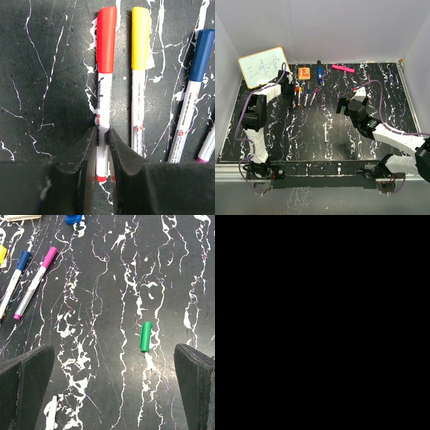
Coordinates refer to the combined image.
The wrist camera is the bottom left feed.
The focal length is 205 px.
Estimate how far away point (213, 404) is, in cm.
8.8
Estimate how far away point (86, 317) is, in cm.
31.7
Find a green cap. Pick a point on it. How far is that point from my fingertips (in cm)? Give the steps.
Where the fingertips would meet: at (113, 347), depth ≈ 14.9 cm
Green cap: at (146, 336), depth ≈ 28.0 cm
Ahead = object depth - fingertip depth = 28.0 - 14.9 = 13.1 cm
Right of the fingertips ≈ 3.7 cm
Down from the fingertips ≈ 0.0 cm
Distance = √(ahead² + right² + down²) = √(13.1² + 3.7² + 0.0²) = 13.6 cm
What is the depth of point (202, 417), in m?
0.10
